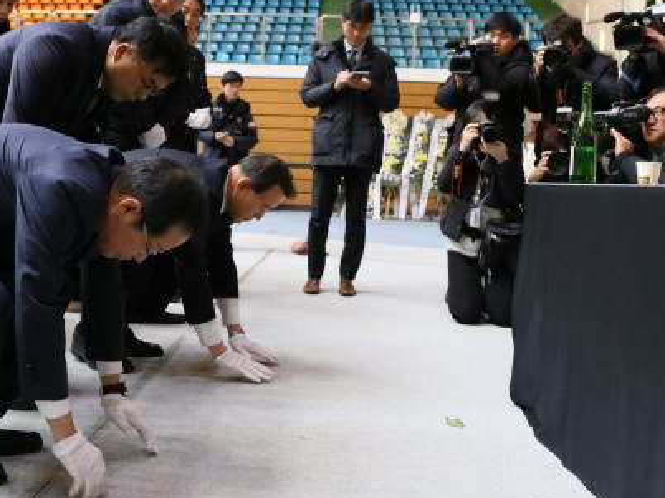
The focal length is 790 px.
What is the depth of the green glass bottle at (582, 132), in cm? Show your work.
Edge pixels: (585, 81), (584, 183)
Physical size ≈ 28.7 cm
Apparent size = √((585 − 584)² + (183 − 81)²) = 102 px
Distance = focal length × physical size ÷ apparent size = 790 × 28.7 ÷ 102 = 222.3 cm
